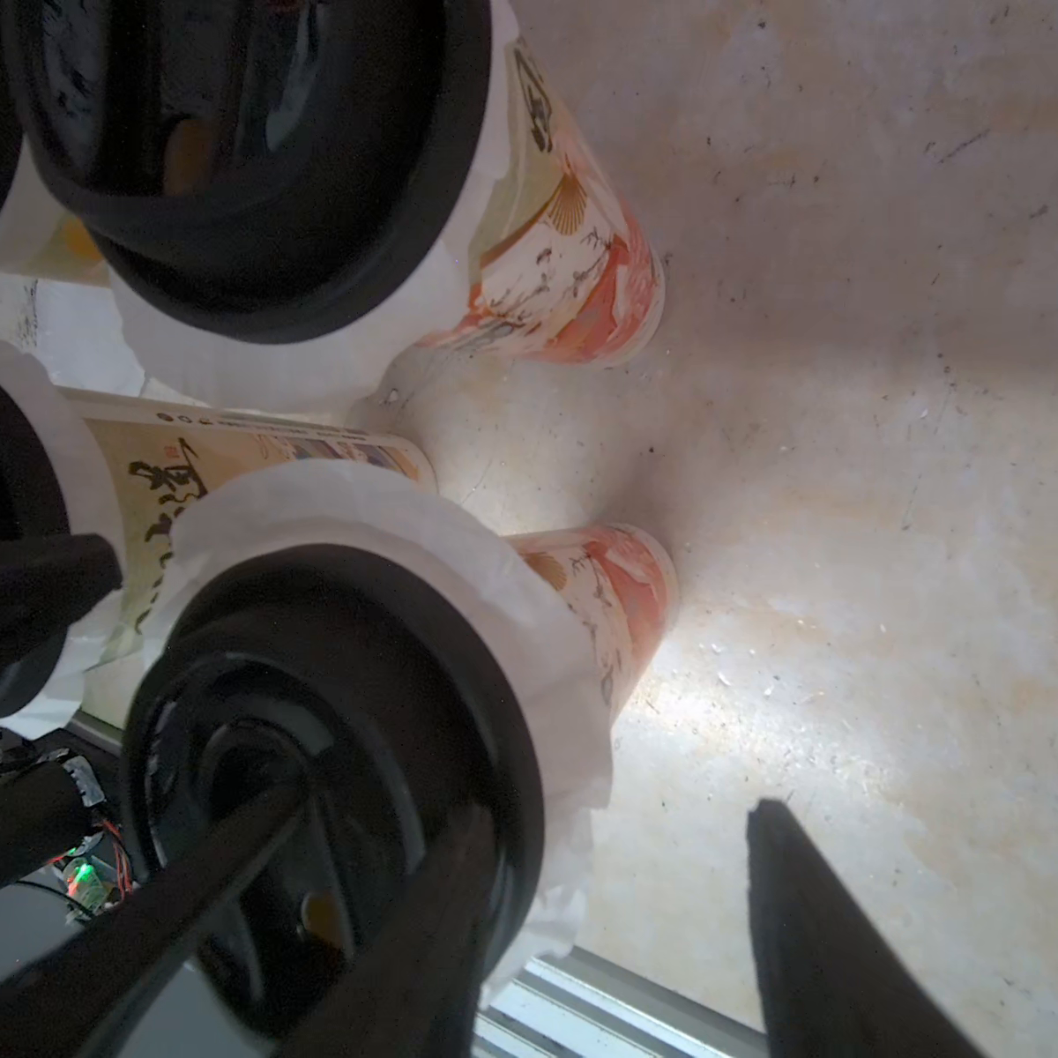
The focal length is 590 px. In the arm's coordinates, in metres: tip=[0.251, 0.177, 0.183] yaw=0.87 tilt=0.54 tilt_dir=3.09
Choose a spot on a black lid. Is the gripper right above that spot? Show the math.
Black lid: pixel (327, 677)
Where the gripper would land: (754, 629)
Error right in the image ≈ -0.045 m
Error up in the image ≈ 0.026 m (measured in the arm's xy plane; from this camera angle, the point appears below the landing spot)
Image right, in the arm's axes = (cos(yaw), sin(yaw)) = (cos(0.87), sin(0.87)) = (0.645, 0.764)
Image up, in the arm's axes = (-sin(yaw), cos(yaw)) = (-0.764, 0.645)
Move = error right × image right + error up × image up = -0.045 × (0.645, 0.764) + 0.026 × (-0.764, 0.645) = (-0.049, -0.018) m
Target = tip + move = (0.251, 0.177) + (-0.049, -0.018) = (0.202, 0.159) m
Distance to move = √((-0.049)² + (-0.018)²) = 0.052 m
Lined up (within 0.02 m)? 0.052 ≥ 0.02, so no
